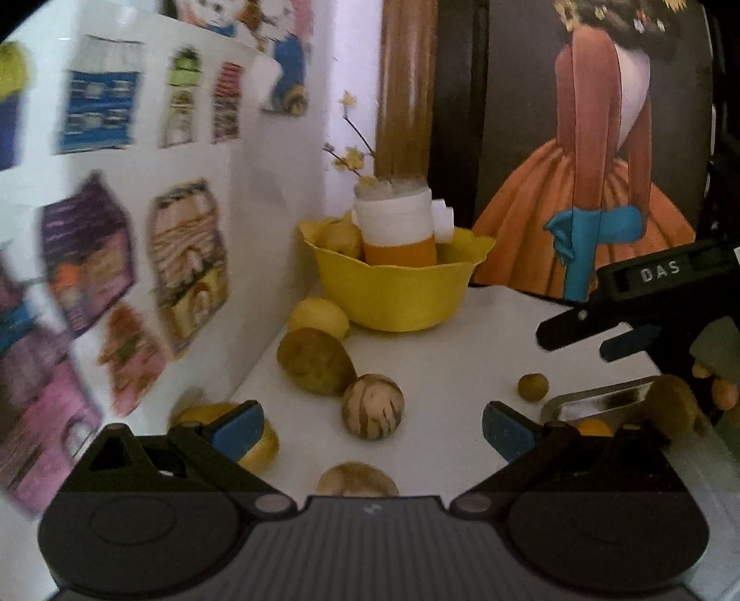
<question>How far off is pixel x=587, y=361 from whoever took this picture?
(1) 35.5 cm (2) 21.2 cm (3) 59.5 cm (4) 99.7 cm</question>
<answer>1</answer>
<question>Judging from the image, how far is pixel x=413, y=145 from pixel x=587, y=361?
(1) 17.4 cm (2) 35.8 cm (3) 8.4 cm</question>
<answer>2</answer>
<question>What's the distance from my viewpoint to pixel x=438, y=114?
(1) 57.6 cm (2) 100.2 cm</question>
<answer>1</answer>
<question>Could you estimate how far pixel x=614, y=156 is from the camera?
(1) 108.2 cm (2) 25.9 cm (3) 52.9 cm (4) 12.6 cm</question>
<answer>3</answer>
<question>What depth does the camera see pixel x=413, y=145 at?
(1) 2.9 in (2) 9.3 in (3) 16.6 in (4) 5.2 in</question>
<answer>3</answer>
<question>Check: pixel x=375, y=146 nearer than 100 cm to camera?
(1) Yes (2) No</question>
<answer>1</answer>
